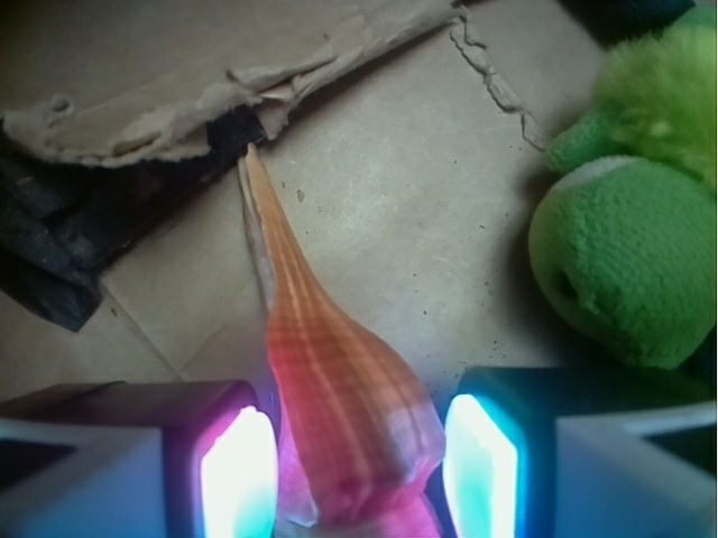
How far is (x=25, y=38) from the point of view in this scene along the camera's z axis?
3.68 inches

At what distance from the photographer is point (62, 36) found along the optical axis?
0.310 feet

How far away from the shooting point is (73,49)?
94mm

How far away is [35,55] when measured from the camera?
0.093 metres
